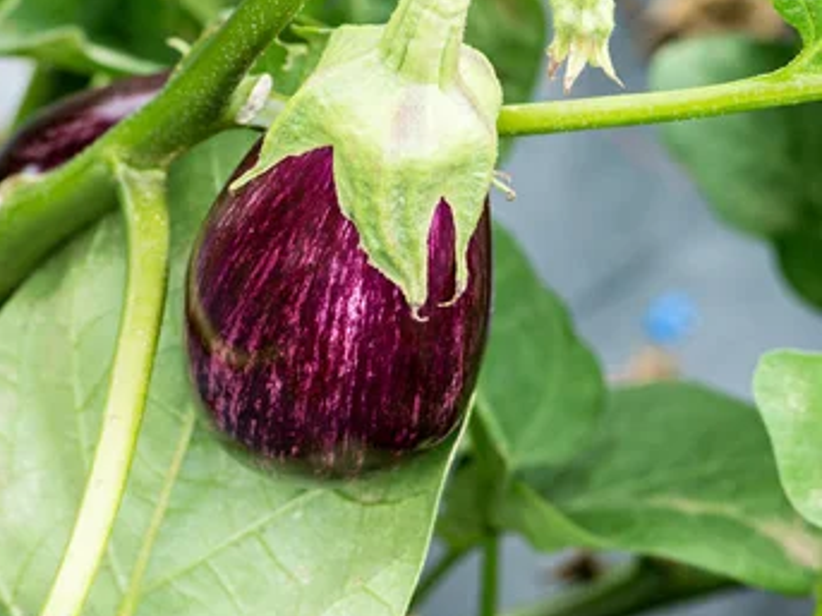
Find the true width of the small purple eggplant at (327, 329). That'd be about 6.9cm.
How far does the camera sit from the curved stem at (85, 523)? Estimated at 63.2cm.
